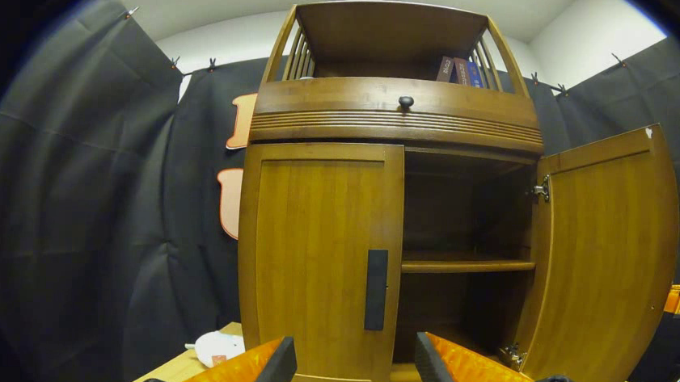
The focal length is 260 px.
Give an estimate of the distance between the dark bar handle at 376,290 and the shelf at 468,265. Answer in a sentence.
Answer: The direct distance between the dark bar handle at 376,290 and the shelf at 468,265 works out to 7.1 inches.
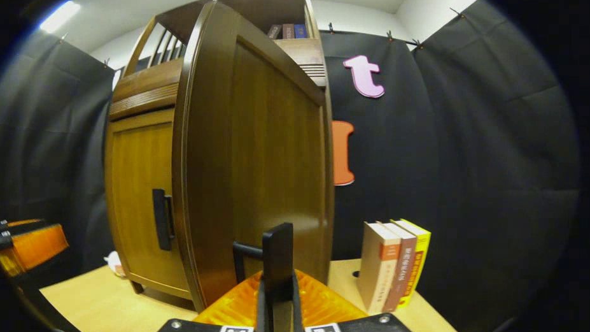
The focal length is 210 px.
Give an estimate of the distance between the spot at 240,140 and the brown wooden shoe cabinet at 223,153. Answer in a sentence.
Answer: The direct distance between the spot at 240,140 and the brown wooden shoe cabinet at 223,153 works out to 0.9 inches.
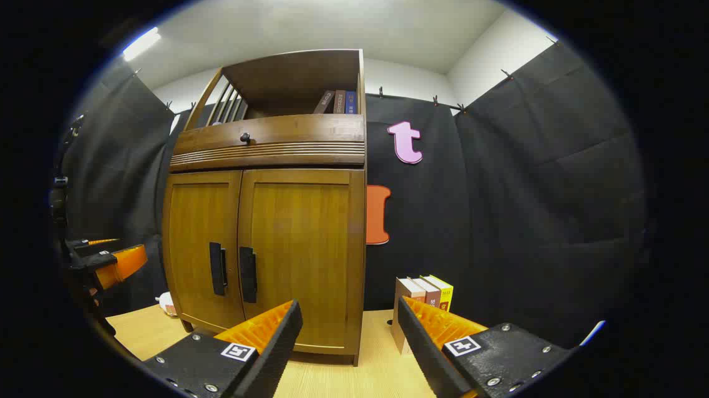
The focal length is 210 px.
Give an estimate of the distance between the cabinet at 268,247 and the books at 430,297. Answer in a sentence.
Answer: The direct distance between the cabinet at 268,247 and the books at 430,297 works out to 17.0 inches.
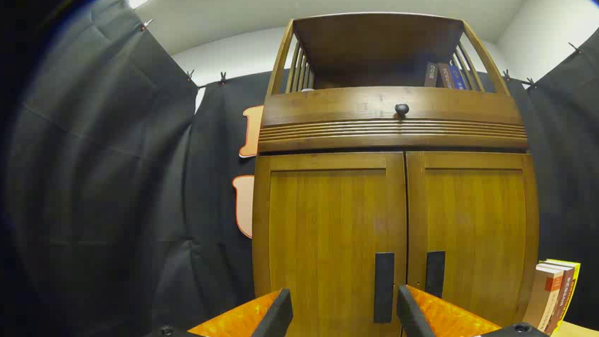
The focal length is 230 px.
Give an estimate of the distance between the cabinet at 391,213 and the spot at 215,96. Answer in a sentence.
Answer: The direct distance between the cabinet at 391,213 and the spot at 215,96 works out to 49.2 inches.
